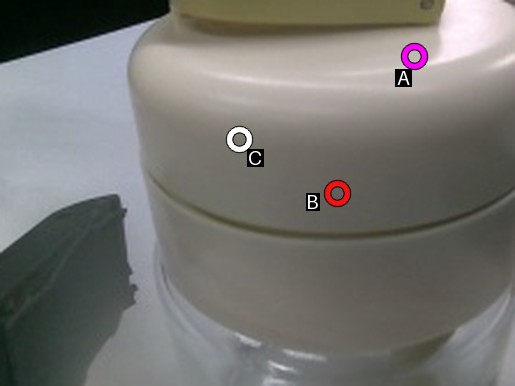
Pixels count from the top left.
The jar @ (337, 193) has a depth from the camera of 7.0 cm.
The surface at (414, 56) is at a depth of 7.2 cm.
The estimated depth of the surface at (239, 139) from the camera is 7.1 cm.
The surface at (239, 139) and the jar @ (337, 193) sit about 1.6 cm from each other.
